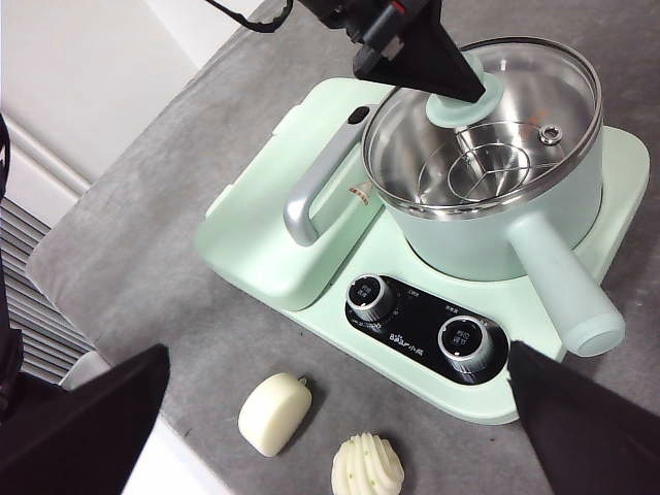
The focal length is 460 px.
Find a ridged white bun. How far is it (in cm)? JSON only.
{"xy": [367, 468], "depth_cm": 33.2}
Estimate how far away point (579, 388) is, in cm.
9.4
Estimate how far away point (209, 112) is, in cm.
81.0
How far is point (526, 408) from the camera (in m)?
0.111
